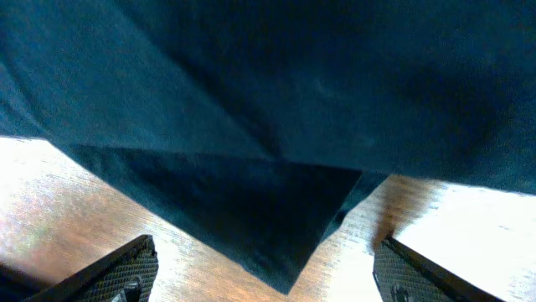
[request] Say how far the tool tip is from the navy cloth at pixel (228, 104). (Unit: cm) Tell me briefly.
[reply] Something like 5.1 cm.
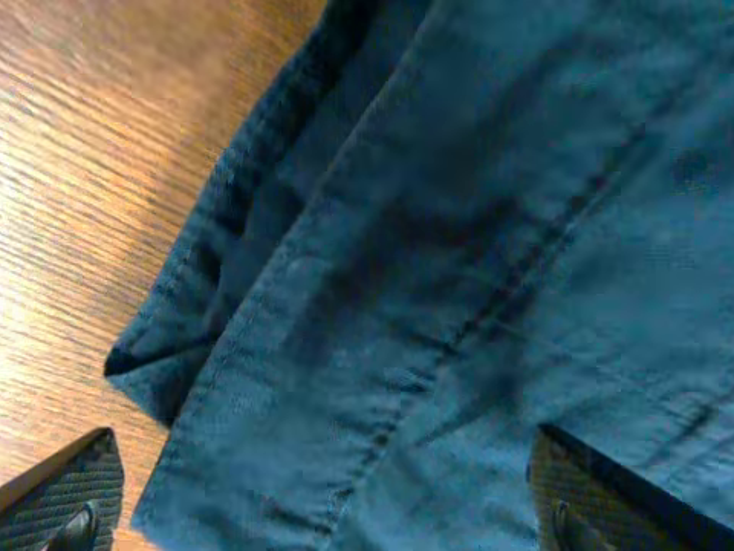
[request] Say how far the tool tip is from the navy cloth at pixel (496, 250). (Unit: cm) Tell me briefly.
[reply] Something like 5.0 cm.
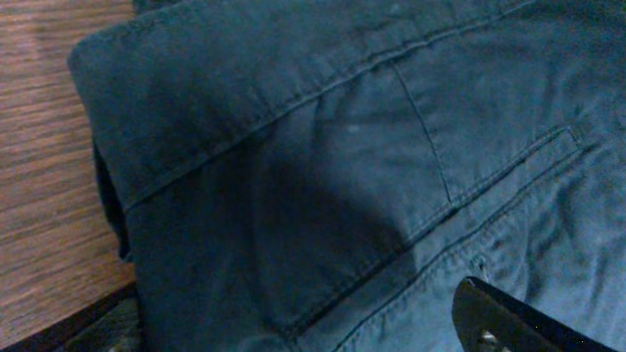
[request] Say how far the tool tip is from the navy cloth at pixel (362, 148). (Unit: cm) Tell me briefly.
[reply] Something like 4.9 cm.
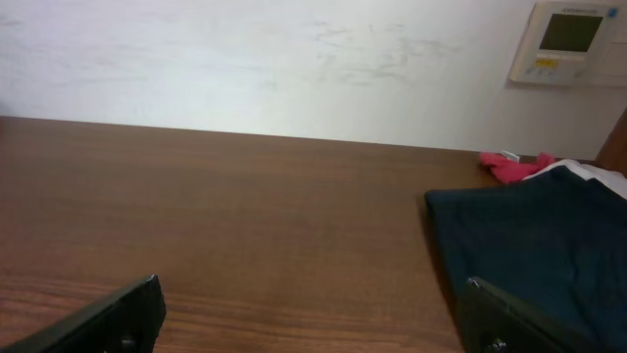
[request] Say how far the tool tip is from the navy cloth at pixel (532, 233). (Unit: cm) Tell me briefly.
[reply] Something like 36.8 cm.
